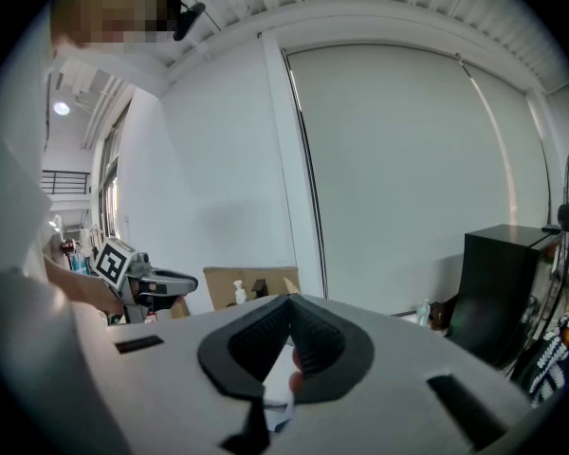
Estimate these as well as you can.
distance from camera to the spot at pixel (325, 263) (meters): 0.840
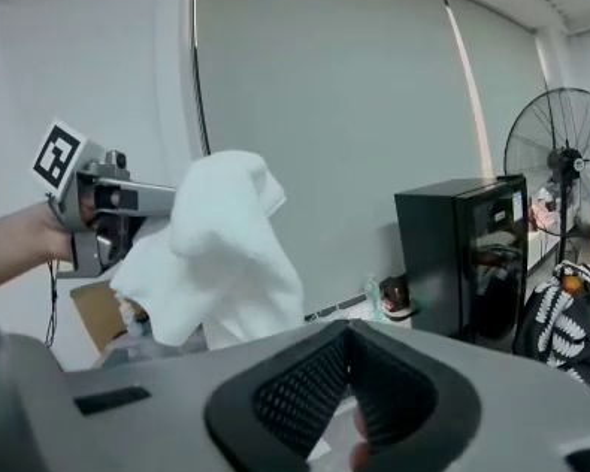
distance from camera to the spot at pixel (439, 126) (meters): 1.130
